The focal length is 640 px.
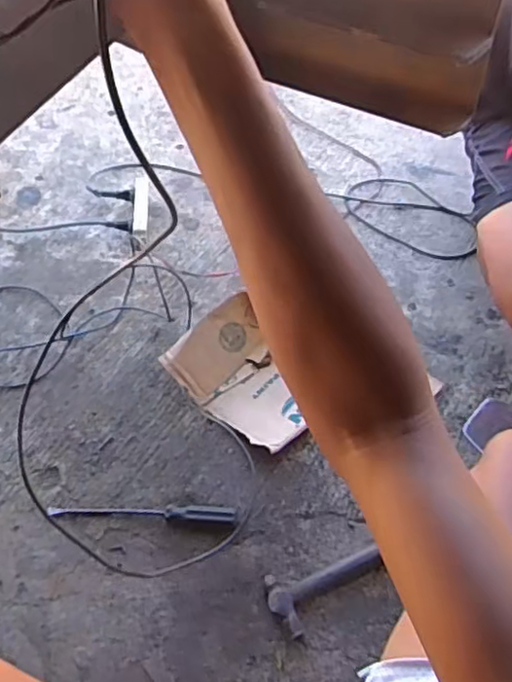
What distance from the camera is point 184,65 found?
31.1 centimetres

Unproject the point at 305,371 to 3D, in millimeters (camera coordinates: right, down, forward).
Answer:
(28, 17, 354)

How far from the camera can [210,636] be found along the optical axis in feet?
2.761

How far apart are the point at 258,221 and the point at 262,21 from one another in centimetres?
28.1

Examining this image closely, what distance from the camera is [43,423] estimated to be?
103.6cm

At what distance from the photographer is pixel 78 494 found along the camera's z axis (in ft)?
3.188

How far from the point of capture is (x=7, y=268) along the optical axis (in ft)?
3.932

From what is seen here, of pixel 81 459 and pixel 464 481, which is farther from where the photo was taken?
pixel 81 459

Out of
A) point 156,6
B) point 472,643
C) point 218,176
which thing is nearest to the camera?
point 472,643

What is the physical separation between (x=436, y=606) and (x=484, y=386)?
78.7 centimetres

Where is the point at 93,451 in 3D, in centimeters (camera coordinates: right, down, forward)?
(-25.6, 17.6, 100.6)

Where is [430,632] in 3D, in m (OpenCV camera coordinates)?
(0.079, 0.132, 0.281)

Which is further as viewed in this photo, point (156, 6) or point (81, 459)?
point (81, 459)

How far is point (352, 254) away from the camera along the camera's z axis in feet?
1.099

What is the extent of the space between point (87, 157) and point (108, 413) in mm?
598

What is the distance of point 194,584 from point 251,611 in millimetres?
88

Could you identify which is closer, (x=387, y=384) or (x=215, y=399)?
(x=387, y=384)

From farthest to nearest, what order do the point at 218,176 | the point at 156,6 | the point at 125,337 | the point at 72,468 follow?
the point at 125,337 → the point at 72,468 → the point at 218,176 → the point at 156,6

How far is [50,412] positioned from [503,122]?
2.723ft

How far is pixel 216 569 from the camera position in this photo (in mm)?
884

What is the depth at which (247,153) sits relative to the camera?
32.2 cm

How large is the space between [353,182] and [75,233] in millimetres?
568

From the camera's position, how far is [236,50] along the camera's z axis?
0.995ft
